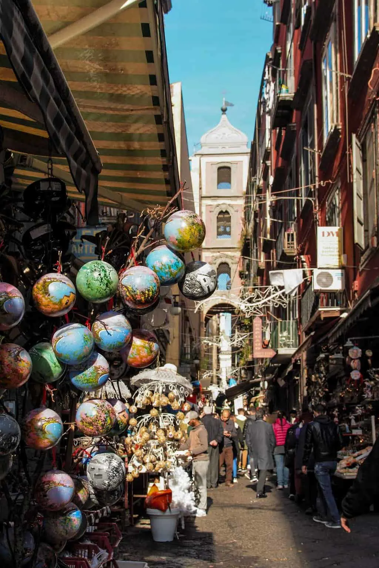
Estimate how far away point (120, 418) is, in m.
4.613
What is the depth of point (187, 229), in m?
4.453
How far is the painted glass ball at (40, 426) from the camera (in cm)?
362.3
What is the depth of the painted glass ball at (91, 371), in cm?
398.8
